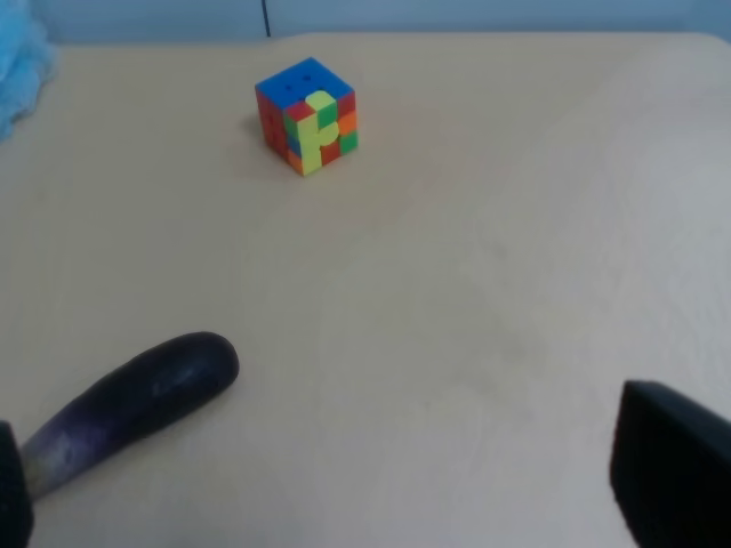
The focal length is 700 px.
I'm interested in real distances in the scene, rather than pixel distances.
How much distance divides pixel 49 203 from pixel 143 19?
28.7 cm

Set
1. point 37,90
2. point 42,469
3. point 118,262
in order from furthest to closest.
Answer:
point 37,90
point 118,262
point 42,469

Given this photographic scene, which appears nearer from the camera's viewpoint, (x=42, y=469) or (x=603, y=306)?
(x=42, y=469)

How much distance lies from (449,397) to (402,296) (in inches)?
3.35

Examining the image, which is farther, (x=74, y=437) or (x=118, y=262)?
(x=118, y=262)

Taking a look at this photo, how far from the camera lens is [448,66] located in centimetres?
66.2

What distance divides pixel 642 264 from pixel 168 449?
34.5 centimetres

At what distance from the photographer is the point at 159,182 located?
56.2 cm

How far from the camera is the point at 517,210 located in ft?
1.770

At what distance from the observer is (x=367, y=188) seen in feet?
1.826

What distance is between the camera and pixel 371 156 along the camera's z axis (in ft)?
1.905

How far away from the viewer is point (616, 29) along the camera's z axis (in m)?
0.725

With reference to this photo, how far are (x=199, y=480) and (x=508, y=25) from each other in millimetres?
550

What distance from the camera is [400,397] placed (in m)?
0.437

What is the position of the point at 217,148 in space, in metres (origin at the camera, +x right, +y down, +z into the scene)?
(-0.129, -0.117, 0.588)

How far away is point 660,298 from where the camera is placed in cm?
48.5

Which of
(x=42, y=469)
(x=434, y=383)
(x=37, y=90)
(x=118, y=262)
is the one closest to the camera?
(x=42, y=469)

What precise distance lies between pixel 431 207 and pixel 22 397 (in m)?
0.312

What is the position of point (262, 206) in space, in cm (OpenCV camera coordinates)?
(-8.6, -6.4, 54.4)

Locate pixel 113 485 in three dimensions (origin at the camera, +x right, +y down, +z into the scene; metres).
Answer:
(-0.148, 0.113, 0.405)

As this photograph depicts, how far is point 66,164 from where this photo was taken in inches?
22.65

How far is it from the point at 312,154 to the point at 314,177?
0.061 ft

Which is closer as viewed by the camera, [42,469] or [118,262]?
[42,469]
